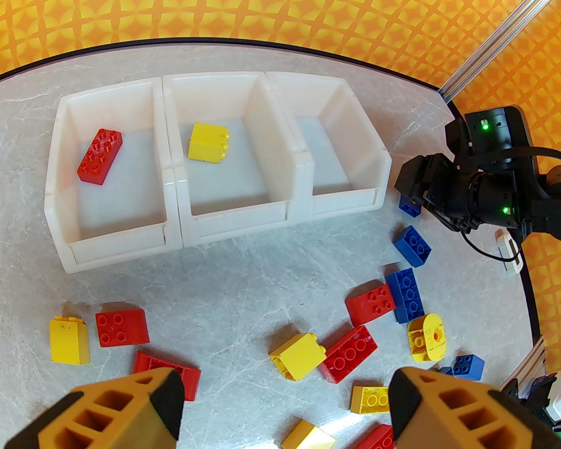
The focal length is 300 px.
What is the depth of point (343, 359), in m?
0.279
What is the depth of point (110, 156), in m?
0.277
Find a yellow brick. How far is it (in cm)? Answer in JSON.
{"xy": [209, 142], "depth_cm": 30.2}
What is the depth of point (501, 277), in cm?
45.0
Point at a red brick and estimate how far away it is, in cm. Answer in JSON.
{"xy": [100, 156], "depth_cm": 26.6}
